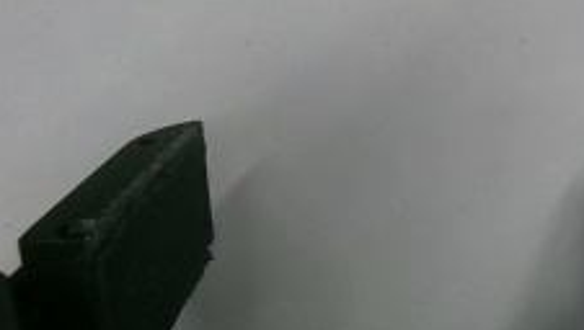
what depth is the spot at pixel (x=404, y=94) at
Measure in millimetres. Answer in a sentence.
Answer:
Relative to the camera, the spot at pixel (x=404, y=94) sits at a depth of 119mm.
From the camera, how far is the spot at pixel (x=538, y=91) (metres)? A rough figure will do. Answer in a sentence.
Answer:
The camera is separated from the spot at pixel (x=538, y=91) by 0.11m.
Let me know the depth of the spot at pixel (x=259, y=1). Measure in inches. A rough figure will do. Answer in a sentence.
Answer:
From where the picture was taken, the spot at pixel (x=259, y=1) is about 5in away.
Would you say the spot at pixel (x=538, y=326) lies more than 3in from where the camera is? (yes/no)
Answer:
yes
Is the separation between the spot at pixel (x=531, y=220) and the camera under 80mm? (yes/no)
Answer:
no
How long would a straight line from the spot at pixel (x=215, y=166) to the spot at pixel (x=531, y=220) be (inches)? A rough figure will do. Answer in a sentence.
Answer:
The 3D distance between the spot at pixel (x=215, y=166) and the spot at pixel (x=531, y=220) comes to 3in.
